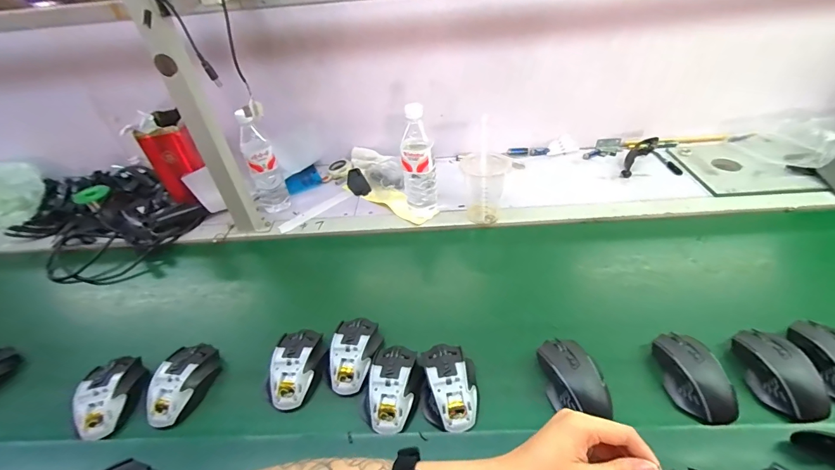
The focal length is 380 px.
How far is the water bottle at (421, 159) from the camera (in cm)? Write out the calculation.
Endpoints: (411, 102), (424, 216)
Physical size ≈ 22.9 cm
Size in pixels = √((424 − 411)² + (216 − 102)²) = 115 px
Depth = focal length × physical size / size in pixels = 380 × 22.9 / 115 = 75.7 cm
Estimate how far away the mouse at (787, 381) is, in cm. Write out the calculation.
Endpoints: (740, 330), (822, 419)
Physical size ≈ 15.4 cm
Size in pixels = √((822 − 740)² + (419 − 330)²) = 121 px
Depth = focal length × physical size / size in pixels = 380 × 15.4 / 121 = 48.4 cm
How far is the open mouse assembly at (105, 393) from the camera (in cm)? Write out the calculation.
Endpoints: (139, 357), (79, 438)
Physical size ≈ 14.4 cm
Size in pixels = √((139 − 79)² + (438 − 357)²) = 101 px
Depth = focal length × physical size / size in pixels = 380 × 14.4 / 101 = 54.2 cm
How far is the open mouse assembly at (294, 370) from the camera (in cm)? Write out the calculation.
Endpoints: (307, 329), (280, 410)
Physical size ≈ 12.5 cm
Size in pixels = √((307 − 280)² + (410 − 329)²) = 85 px
Depth = focal length × physical size / size in pixels = 380 × 12.5 / 85 = 55.9 cm
